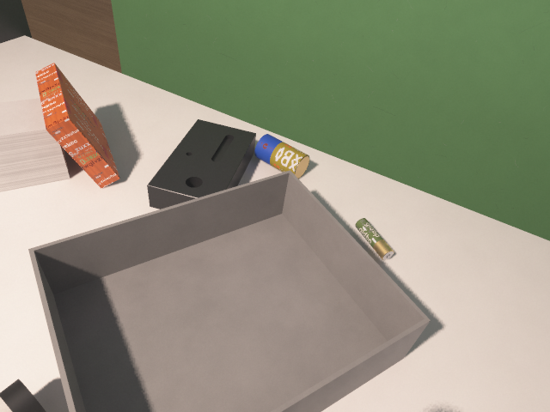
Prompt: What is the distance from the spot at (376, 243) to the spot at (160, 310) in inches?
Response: 8.7 inches

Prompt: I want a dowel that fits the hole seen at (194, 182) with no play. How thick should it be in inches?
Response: 0.7 inches

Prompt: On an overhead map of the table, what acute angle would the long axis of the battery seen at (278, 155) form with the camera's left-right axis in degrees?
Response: 37 degrees

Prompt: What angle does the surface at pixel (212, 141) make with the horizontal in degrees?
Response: 0 degrees

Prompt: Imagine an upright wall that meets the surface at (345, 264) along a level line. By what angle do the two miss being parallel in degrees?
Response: 0 degrees

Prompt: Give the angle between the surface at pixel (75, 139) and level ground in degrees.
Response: 90 degrees

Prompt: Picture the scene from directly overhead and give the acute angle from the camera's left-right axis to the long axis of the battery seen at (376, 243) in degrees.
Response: 64 degrees

